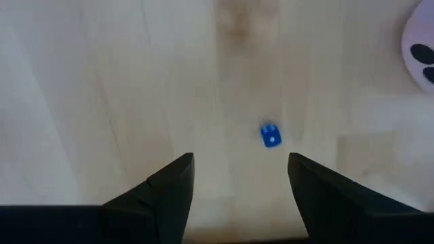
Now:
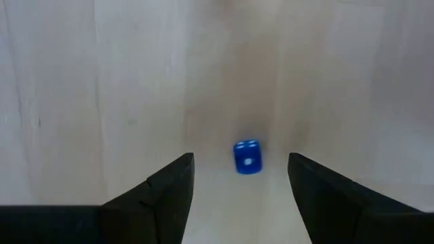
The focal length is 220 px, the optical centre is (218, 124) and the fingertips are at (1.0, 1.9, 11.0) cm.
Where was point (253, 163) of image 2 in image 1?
[275, 140]
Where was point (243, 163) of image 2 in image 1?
[269, 140]
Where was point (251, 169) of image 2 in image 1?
[275, 143]
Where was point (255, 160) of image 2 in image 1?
[277, 138]
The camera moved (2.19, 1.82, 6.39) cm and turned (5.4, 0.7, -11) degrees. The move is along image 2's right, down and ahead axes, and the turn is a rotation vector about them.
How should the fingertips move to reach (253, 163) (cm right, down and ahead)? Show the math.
In image 1: (275, 140)
Lens distortion: small
With the camera's turn undone = (275, 140) rotated by (-5.4, -0.7, 11) degrees = (267, 171)
Parallax in x = 267 - 253 = 14 px
Pixels from centre = 267 - 218 = 49 px
Depth = (focal length * move right - pixels from centre * move ahead) / parallax = (220 * 2.19 - 49 * 6.39) / 14 = (481.8 - 313.11) / 14 = 168.69 / 14 = 12.0 cm
Right of the camera = (x - centre x) * depth / focal length = (253 - 218) * 12.0 / 220 = 1.9 cm
Down from the camera = (y - centre y) * depth / focal length = (163 - 124) * 12.0 / 220 = 2.1 cm
From the fingertips = (right, down, depth) - fingertips = (1.9, 2.1, 12.0) - (1.0, 1.9, 11.0) = (0.9, 0.2, 1.0) cm
Between the fingers? maybe
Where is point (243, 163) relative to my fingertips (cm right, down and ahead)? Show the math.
In image 1: (269, 140)
Lens distortion: small
With the camera's turn undone = (269, 140) rotated by (-5.4, -0.7, 11) degrees = (261, 170)
Parallax in x = 261 - 243 = 18 px
Pixels from centre = 261 - 218 = 43 px
Depth = (focal length * move right - pixels from centre * move ahead) / parallax = (220 * 2.19 - 43 * 6.39) / 18 = (481.8 - 274.77) / 18 = 207.03 / 18 = 11.5 cm
Right of the camera = (x - centre x) * depth / focal length = (243 - 218) * 11.5 / 220 = 1.3 cm
Down from the camera = (y - centre y) * depth / focal length = (163 - 124) * 11.5 / 220 = 2.0 cm
From the fingertips = (right, down, depth) - fingertips = (1.3, 2.0, 11.5) - (1.0, 1.9, 11.0) = (0.3, 0.1, 0.5) cm
Between the fingers? yes
